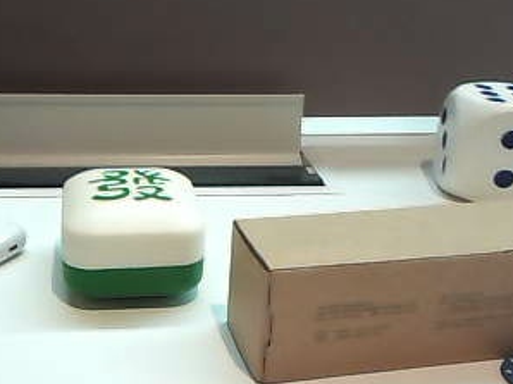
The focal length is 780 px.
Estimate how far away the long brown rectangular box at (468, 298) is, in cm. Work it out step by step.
True span ≈ 8.8 cm
Edges: (461, 204), (474, 358)
Span in pixels = sqrt((474 - 461)^2 + (358 - 204)^2) = 155 px
Depth = focal length * true span / span in pixels = 780 * 8.8 / 155 = 44.3 cm
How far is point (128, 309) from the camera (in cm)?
47.1
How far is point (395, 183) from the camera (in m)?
0.668
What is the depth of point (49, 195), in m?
0.632
